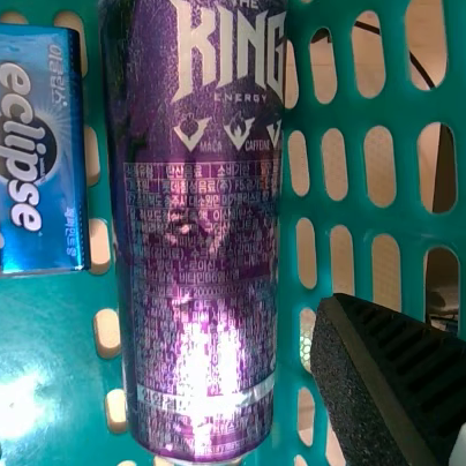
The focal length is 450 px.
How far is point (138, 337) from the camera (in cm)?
14.8
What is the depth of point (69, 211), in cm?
15.1
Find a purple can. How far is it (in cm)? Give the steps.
Location: (200, 230)
Endpoints: (115, 232), (277, 232)
Size in pixels = 277 − 115 = 162 px
Physical size ≈ 5.1 cm
Depth = focal length × physical size ÷ size in pixels = 450 × 5.1 ÷ 162 = 14.2 cm
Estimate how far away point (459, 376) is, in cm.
8.1
